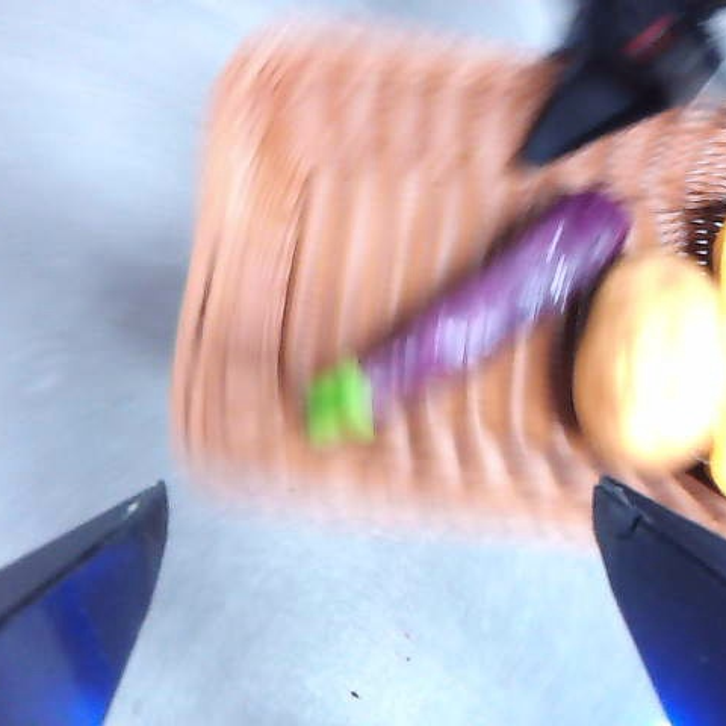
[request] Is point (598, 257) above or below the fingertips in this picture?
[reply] above
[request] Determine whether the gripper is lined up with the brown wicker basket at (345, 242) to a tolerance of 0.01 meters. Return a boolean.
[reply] false
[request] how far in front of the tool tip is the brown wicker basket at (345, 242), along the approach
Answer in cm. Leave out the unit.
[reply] 23
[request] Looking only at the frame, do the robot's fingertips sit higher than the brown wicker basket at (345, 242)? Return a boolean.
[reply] false
